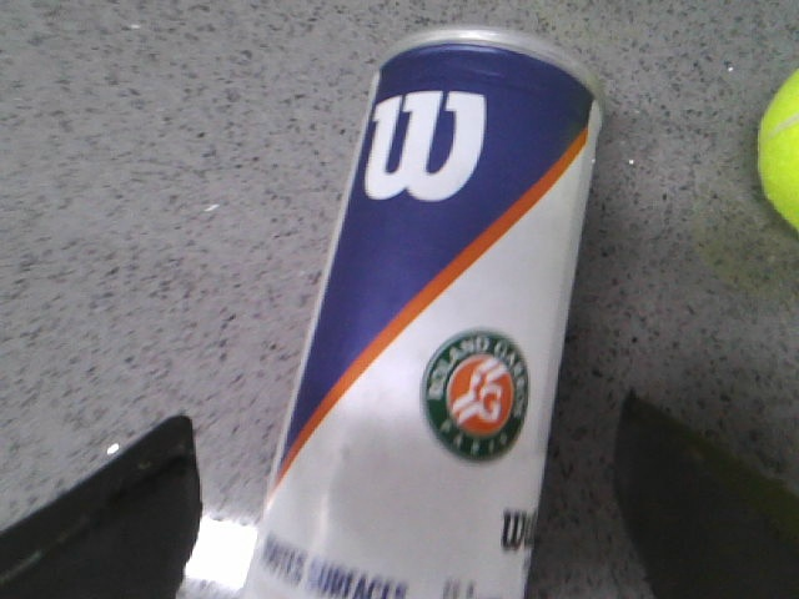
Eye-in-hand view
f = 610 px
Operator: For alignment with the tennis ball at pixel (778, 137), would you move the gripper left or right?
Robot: right
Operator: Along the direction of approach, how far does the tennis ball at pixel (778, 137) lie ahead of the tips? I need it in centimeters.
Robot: 9.4 centimeters
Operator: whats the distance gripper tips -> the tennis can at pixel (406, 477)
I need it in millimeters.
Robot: 27 millimeters
